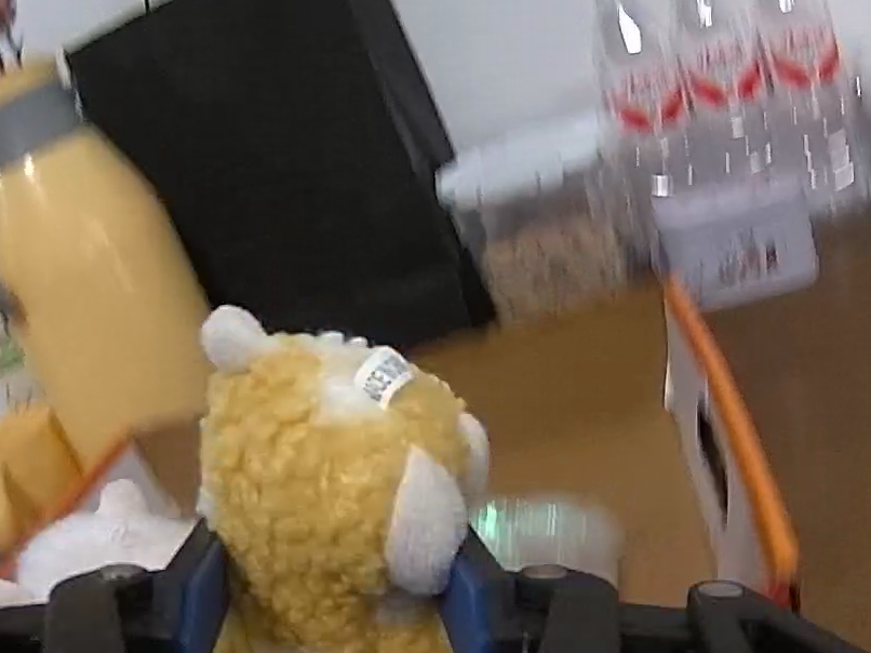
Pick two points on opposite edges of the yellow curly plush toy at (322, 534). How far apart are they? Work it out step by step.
True size: about 3.9 cm
Edges: (213, 531), (466, 539)
Size in the image = sqrt((466 - 213)^2 + (539 - 531)^2) = 253 px
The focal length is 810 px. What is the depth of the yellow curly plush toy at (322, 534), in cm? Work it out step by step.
Distance from the camera = focal length * true size / size in the image = 810 * 3.9 / 253 = 12.5 cm
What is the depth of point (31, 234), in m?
0.499
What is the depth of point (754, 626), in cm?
7.9
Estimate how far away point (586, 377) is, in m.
0.397
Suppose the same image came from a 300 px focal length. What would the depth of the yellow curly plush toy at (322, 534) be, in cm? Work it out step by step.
Distance from the camera = focal length * true size / size in the image = 300 * 3.9 / 253 = 4.6 cm
